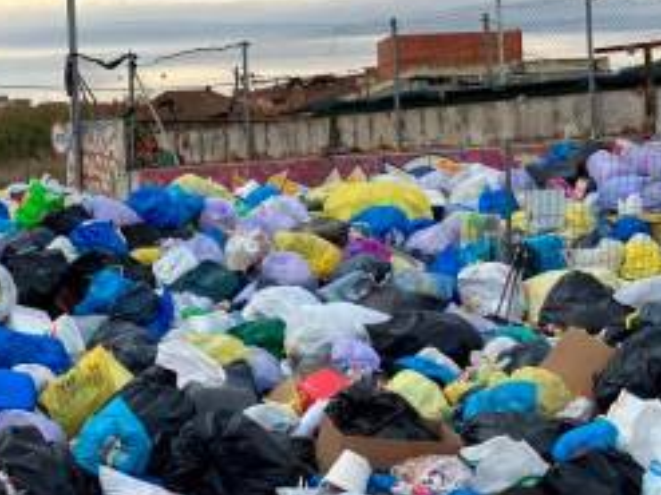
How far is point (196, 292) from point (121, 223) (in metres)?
1.60

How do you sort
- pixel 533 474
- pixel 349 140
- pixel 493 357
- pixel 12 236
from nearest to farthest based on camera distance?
pixel 533 474 < pixel 493 357 < pixel 12 236 < pixel 349 140

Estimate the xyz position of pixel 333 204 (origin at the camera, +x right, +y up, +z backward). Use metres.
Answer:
(0.02, 0.33, -12.06)

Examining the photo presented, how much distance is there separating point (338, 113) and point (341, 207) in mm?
7307

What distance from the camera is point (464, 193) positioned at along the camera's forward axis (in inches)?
484

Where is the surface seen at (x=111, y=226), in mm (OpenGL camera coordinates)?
(-1472, 143, -10559)

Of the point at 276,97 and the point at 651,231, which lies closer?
the point at 651,231

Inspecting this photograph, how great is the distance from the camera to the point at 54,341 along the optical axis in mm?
8198

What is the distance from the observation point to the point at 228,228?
11.6 meters

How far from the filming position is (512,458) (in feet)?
20.3

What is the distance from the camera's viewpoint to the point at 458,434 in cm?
689

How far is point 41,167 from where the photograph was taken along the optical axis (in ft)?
81.8

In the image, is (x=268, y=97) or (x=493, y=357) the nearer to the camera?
(x=493, y=357)

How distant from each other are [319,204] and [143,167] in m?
6.83

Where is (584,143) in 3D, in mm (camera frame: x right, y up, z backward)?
(2015, 836, -12750)

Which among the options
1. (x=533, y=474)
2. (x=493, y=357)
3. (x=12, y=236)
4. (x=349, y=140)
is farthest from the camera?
(x=349, y=140)

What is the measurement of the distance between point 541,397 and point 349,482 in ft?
4.81

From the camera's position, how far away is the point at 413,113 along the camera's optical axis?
17.8m

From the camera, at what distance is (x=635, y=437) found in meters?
6.43

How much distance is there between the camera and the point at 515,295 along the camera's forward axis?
9.77 m

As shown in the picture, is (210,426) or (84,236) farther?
(84,236)

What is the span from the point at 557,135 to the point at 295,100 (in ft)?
25.8

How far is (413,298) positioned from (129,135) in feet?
33.7
